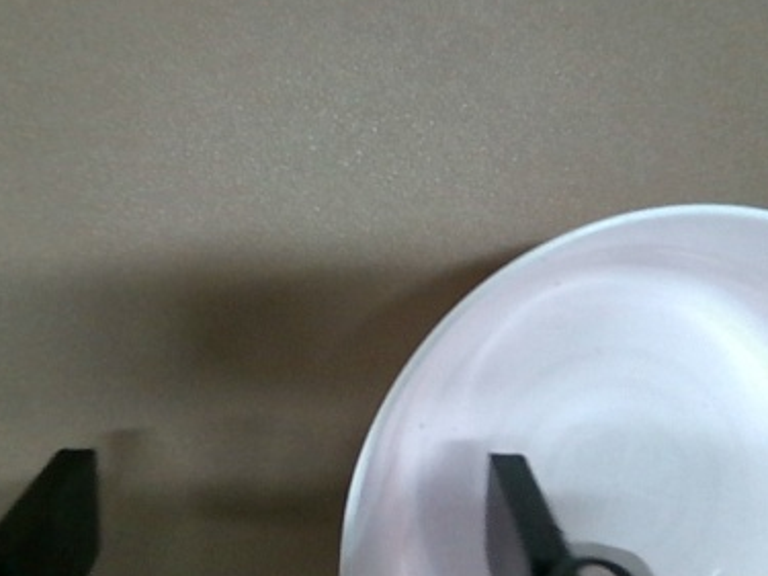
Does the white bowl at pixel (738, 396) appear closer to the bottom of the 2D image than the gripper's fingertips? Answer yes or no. No.
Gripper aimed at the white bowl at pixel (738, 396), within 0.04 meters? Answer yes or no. No.
